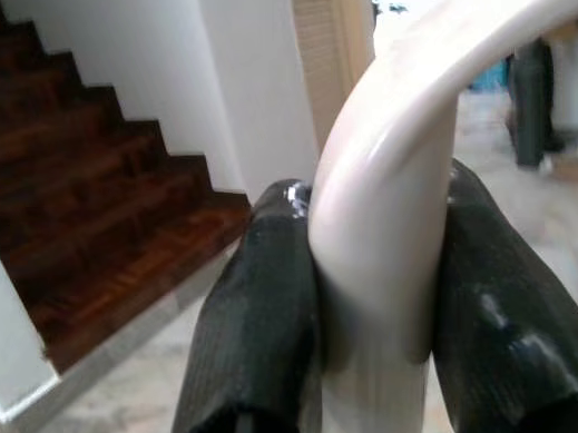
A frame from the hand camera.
From where this photo was taken, how far away is point 326,274?
a. 103 mm b. 66 mm

b

How far is point 315,276 from where the picture was taken?
a. 67 mm b. 112 mm

a

what is distance of point 433,279 to the camera
a. 66 mm b. 14 mm c. 30 mm

a

How far is point 325,213 to point 373,362?
a. 56 mm b. 112 mm c. 28 mm d. 221 mm

c

